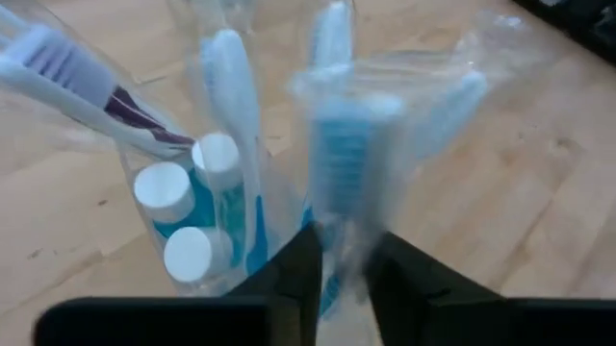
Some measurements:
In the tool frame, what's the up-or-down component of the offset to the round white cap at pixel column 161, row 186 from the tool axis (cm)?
0.6 cm up
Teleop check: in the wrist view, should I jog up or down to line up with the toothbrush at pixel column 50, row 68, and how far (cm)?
5.4 cm up
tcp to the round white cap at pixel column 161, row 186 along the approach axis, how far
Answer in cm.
2.6 cm
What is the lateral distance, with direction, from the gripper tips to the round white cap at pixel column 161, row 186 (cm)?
7.4 cm left
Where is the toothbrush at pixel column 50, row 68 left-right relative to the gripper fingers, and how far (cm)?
6.9 cm left
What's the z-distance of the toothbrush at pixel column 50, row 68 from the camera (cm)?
7.0 cm
